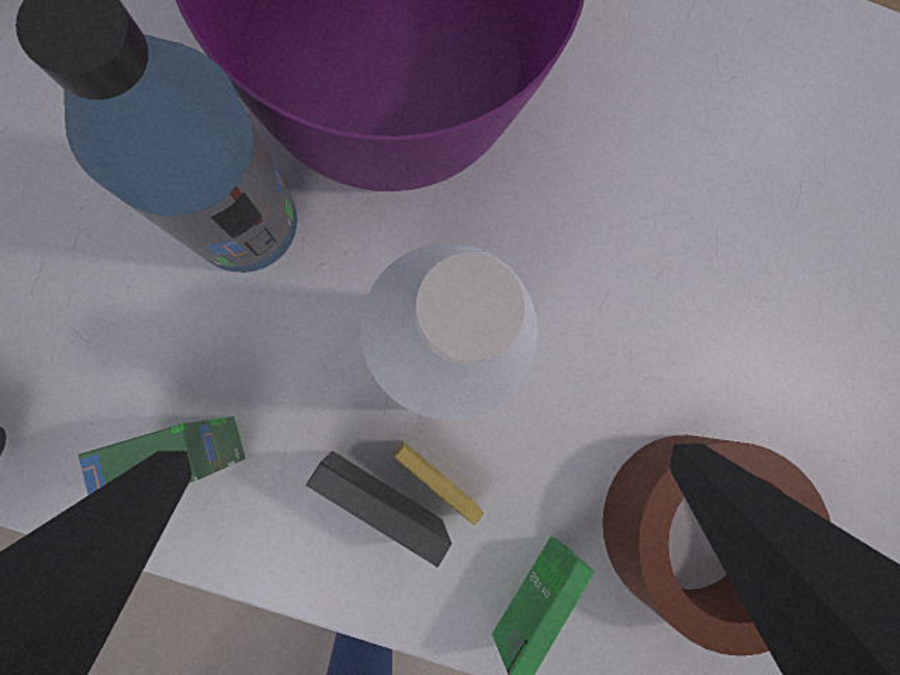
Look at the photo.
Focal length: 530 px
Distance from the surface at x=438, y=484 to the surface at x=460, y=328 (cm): 16.2 cm
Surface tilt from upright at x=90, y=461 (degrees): 89°
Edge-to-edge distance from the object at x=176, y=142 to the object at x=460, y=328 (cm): 7.2 cm
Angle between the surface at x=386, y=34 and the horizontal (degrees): 0°
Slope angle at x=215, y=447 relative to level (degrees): 90°
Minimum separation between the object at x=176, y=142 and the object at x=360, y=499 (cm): 11.6 cm
